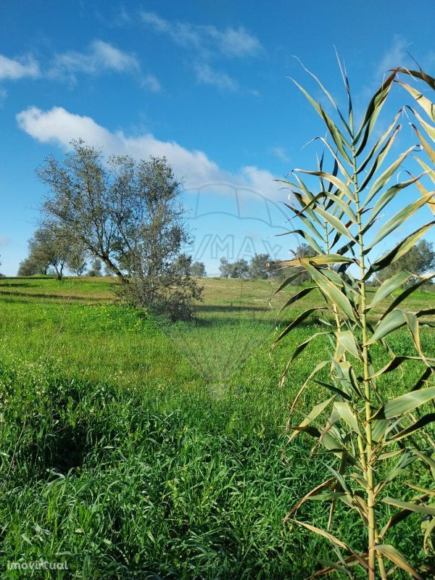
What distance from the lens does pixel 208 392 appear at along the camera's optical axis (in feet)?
20.3

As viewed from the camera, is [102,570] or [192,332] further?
[192,332]

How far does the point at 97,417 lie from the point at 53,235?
52.4ft

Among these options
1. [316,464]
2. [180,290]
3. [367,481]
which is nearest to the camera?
[367,481]

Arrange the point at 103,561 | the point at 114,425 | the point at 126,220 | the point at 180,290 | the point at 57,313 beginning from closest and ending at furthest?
the point at 103,561, the point at 114,425, the point at 180,290, the point at 57,313, the point at 126,220

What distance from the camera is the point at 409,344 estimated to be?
1138 cm

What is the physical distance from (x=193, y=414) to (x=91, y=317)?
9.97 metres

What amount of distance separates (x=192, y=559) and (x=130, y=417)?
223cm

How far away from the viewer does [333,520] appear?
10.7 feet

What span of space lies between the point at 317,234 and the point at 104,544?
2469mm

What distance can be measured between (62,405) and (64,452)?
784 millimetres

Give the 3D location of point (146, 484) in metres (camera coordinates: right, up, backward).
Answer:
(-0.58, -1.57, -3.50)

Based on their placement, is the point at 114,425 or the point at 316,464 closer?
the point at 316,464

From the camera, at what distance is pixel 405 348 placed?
1114cm

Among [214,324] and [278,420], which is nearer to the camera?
[278,420]

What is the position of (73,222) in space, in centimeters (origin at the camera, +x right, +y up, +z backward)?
(-621, 289, -1875)

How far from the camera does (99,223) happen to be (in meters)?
18.6

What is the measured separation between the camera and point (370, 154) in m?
2.30

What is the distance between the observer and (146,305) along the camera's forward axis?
44.9 feet

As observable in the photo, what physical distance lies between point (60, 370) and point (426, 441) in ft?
15.4

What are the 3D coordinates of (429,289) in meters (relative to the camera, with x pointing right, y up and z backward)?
(24.08, 0.04, -49.34)

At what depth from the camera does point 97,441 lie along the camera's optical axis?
4.56 metres

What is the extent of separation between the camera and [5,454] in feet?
12.6
